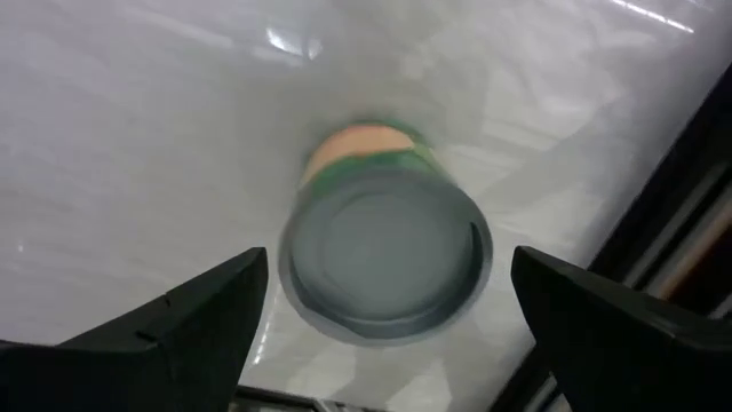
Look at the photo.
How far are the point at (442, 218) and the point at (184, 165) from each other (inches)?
4.8 inches
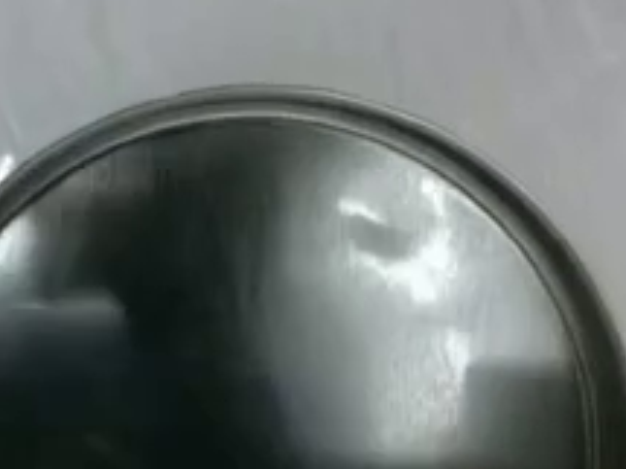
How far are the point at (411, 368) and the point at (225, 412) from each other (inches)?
0.6 inches
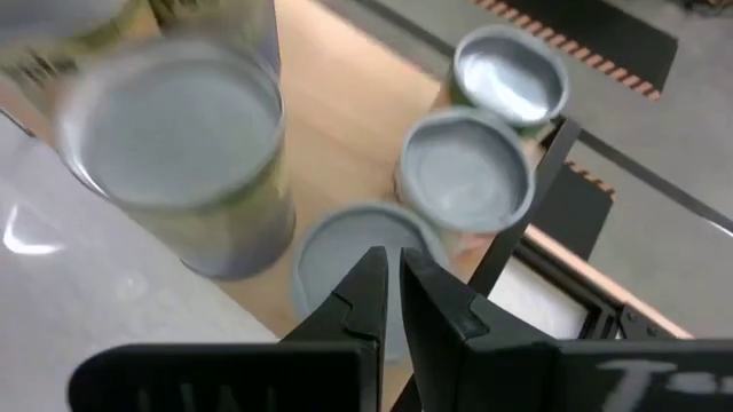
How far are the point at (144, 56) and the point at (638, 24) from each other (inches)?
97.2 inches
